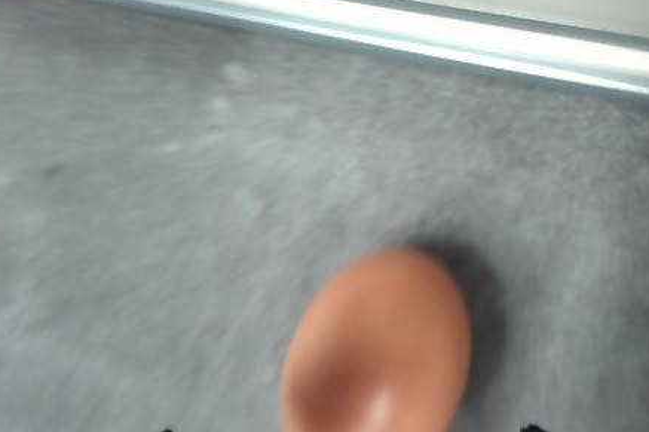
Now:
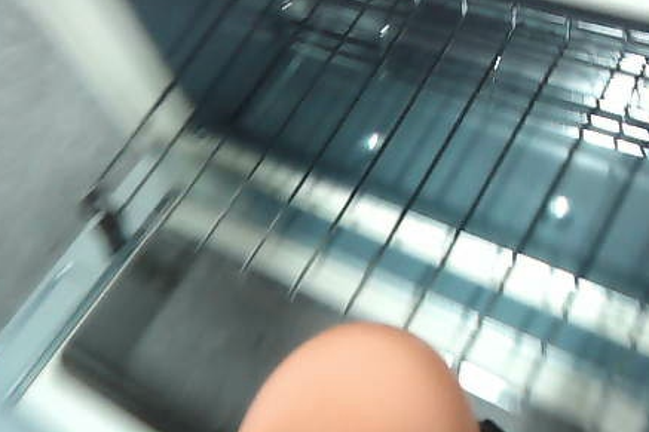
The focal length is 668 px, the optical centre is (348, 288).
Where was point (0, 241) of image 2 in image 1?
out of view
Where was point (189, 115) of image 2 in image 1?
out of view
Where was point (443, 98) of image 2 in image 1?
out of view
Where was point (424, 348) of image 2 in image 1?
moved
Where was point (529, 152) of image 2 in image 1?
out of view
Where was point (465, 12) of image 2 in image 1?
out of view
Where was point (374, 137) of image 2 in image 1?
out of view
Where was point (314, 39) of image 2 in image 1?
out of view
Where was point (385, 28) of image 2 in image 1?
out of view
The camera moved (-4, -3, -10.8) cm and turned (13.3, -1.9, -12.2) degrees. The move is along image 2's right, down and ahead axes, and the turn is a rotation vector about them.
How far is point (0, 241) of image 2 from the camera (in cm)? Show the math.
In image 1: out of view, so can't triangulate
Depth by eye ≈ 40.4 cm
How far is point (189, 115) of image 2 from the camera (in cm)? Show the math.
In image 1: out of view, so can't triangulate
Depth by eye ≈ 34.4 cm
